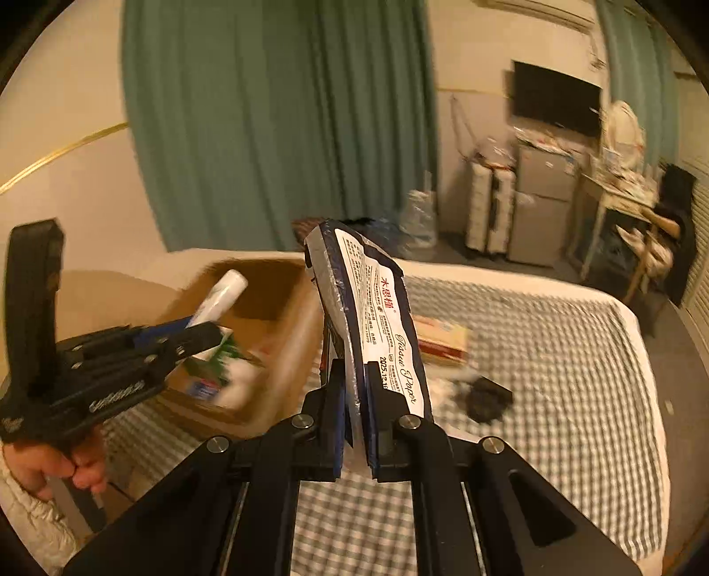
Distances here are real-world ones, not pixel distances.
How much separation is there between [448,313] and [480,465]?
44.8 cm

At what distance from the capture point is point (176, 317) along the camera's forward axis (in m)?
0.392

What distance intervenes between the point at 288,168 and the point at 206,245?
878 mm

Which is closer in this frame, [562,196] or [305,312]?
[305,312]

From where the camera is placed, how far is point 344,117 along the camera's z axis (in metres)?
1.813

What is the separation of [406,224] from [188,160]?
1275mm

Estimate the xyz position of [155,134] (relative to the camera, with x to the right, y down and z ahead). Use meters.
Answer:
(-0.779, -0.635, 0.707)

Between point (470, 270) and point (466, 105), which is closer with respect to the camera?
point (470, 270)

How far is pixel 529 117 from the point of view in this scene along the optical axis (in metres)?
1.278

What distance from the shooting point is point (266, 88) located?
3.879 feet

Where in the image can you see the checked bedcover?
[554, 355]

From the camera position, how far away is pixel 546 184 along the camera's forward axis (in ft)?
4.139

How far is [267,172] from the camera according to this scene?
1.371 meters

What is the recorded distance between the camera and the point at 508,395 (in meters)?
0.311

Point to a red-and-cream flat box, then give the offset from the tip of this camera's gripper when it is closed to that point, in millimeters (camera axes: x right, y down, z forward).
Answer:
(443, 341), offset (140, 35, 283)

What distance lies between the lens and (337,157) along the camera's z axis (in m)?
2.031

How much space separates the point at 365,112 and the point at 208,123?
1270 millimetres

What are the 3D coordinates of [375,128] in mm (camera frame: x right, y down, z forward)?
(161, -1295, 1812)

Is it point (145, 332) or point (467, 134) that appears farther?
point (467, 134)
